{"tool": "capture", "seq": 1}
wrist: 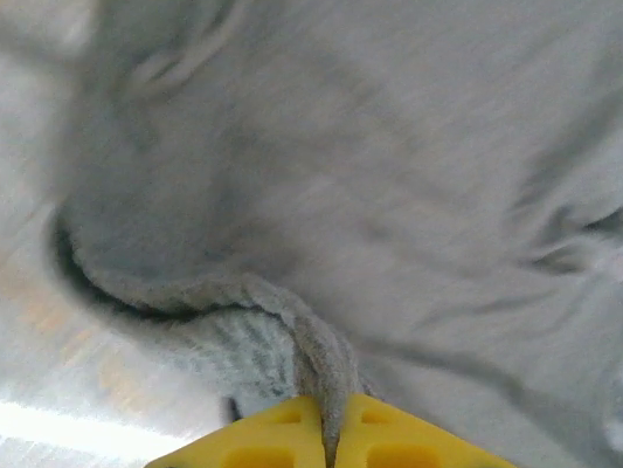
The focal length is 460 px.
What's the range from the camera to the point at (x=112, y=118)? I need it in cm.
16.6
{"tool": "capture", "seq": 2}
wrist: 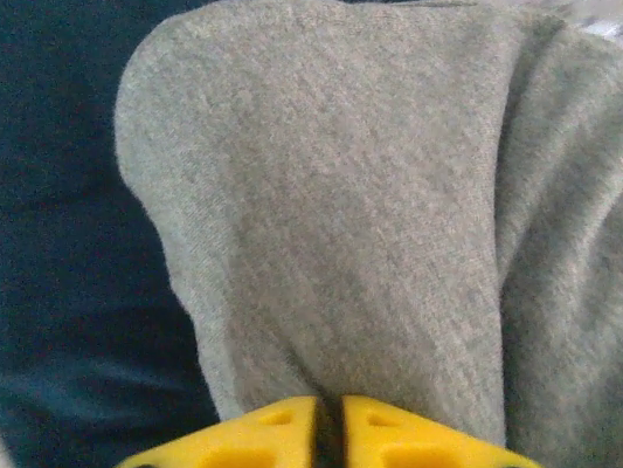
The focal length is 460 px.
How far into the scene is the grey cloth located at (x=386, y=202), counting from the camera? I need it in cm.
9.5
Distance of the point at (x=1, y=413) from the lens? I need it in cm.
16.2
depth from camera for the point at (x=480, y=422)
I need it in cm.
8.8
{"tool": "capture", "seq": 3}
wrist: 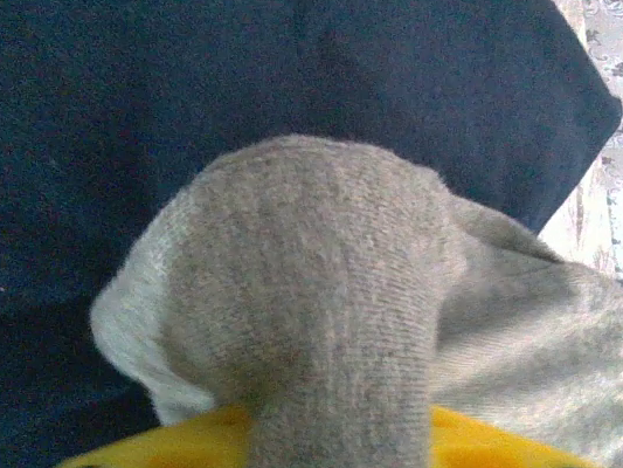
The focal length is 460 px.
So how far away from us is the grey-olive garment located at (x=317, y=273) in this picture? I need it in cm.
6.2
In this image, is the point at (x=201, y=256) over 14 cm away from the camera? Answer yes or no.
no
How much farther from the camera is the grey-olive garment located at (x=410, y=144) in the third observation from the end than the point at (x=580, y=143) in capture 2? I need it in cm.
12.7
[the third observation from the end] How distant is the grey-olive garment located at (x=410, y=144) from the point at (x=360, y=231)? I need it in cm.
5.4
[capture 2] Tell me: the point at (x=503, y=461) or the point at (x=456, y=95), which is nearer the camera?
point at (x=503, y=461)
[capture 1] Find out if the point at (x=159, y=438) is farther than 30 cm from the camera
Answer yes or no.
no
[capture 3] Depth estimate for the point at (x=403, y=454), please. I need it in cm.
5.7
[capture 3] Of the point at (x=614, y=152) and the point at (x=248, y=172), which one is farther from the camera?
point at (x=614, y=152)
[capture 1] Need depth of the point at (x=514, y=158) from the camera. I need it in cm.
28.9
